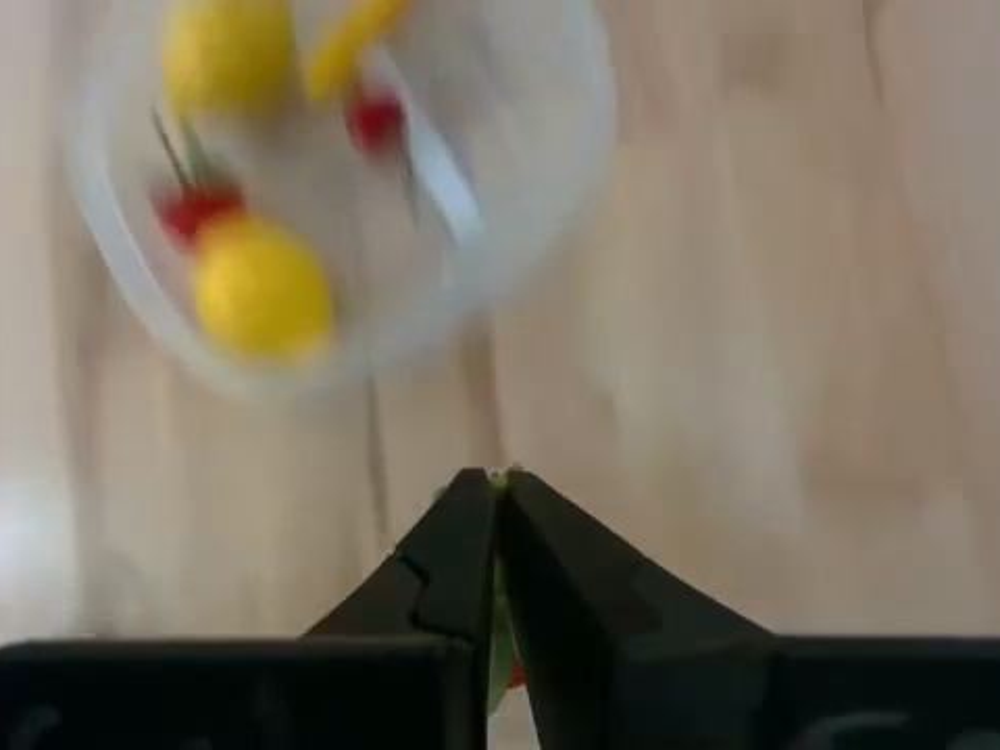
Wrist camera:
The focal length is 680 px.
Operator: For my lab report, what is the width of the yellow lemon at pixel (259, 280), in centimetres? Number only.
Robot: 4.4
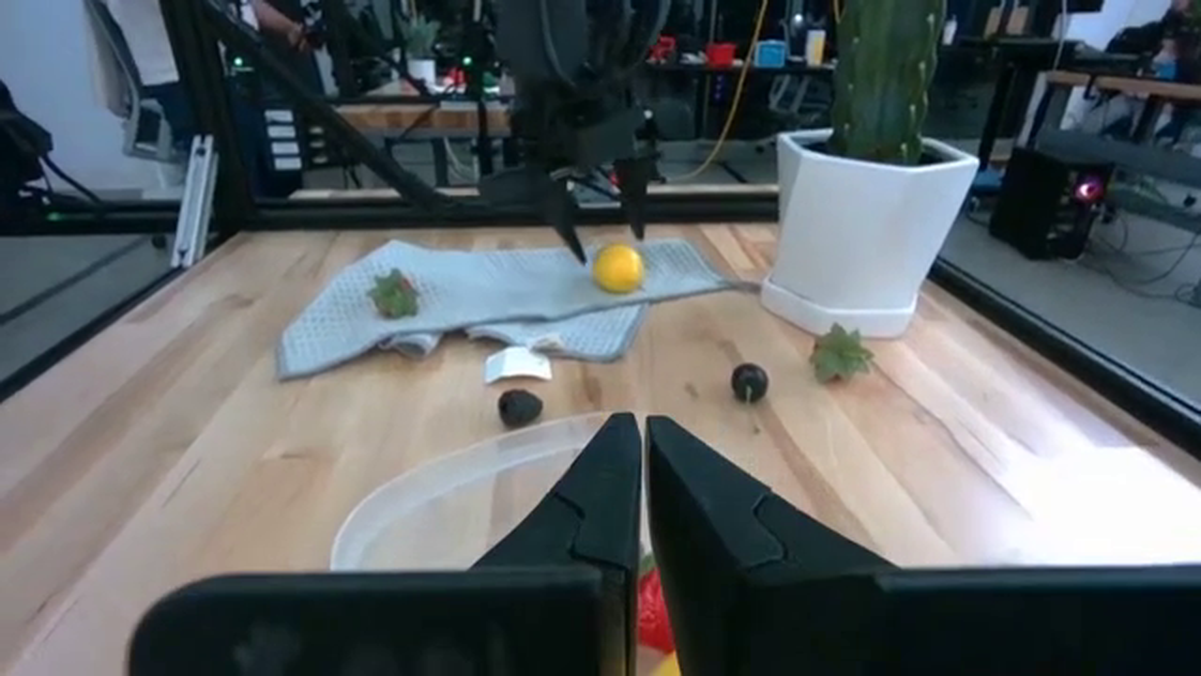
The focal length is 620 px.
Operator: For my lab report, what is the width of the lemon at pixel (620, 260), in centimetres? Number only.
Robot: 4.3
